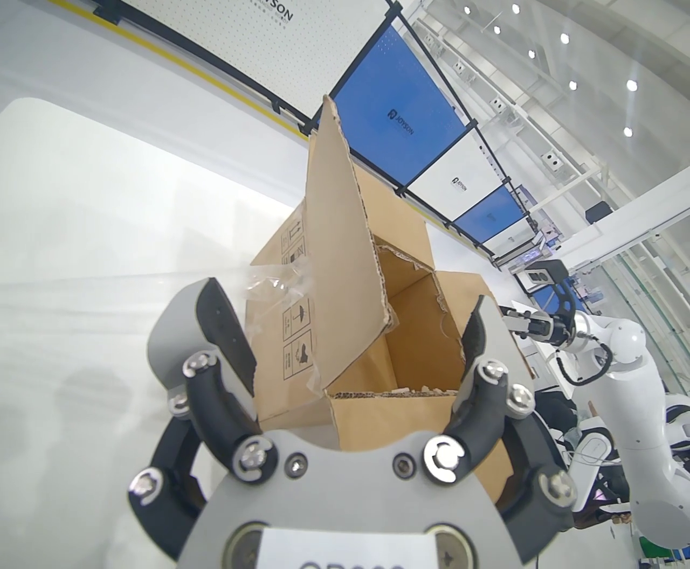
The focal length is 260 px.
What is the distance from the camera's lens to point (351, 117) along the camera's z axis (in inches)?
92.73

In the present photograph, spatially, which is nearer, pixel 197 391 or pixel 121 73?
pixel 197 391

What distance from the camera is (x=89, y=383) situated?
219 millimetres

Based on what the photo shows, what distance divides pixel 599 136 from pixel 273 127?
7386 millimetres

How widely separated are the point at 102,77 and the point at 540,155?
751.4 cm

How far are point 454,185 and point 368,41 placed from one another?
212.5 centimetres

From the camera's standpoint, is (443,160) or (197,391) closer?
(197,391)

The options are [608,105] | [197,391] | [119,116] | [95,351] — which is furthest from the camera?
[608,105]

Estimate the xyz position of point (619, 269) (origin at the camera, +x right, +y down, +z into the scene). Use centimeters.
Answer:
(636.2, -36.0, 571.1)

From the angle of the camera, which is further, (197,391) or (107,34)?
(107,34)

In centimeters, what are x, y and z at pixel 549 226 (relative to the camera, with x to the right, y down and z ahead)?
(459.0, -134.9, 584.3)

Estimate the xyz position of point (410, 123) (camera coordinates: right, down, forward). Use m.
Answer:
(0.587, -1.624, 2.547)

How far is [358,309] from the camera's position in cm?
15.2

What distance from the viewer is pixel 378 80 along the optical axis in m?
2.117

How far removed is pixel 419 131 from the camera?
2.643 metres

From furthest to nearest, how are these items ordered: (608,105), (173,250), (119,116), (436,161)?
(608,105), (436,161), (119,116), (173,250)

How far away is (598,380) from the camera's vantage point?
0.435 meters

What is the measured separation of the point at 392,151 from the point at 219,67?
1.752m

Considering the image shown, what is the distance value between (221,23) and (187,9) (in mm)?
206

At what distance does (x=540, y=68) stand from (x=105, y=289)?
28.355 ft

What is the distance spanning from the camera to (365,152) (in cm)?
273.2

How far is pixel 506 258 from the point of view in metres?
5.535

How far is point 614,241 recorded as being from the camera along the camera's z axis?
4.963 m
